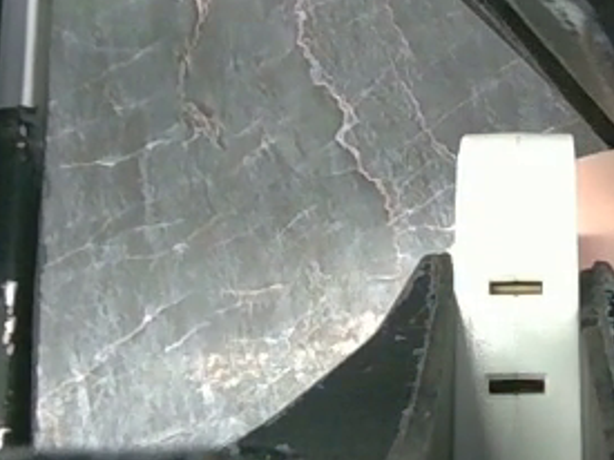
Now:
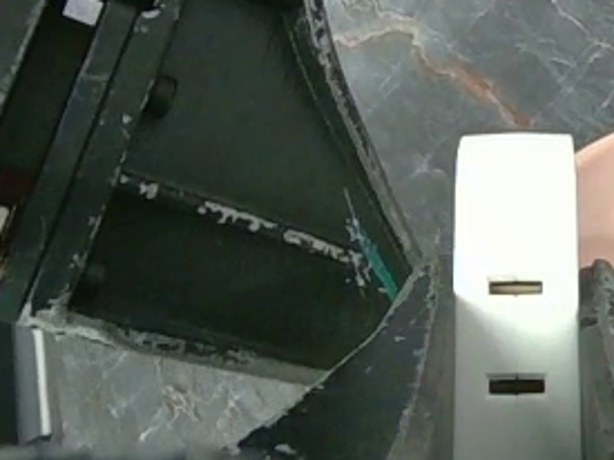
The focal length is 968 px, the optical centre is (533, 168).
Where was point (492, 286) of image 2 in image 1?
moved
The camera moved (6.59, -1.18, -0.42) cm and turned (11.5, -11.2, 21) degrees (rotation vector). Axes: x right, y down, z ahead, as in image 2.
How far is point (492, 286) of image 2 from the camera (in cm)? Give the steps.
Same point in image 1: it moved, so can't triangulate
Depth by eye ≈ 12.5 cm
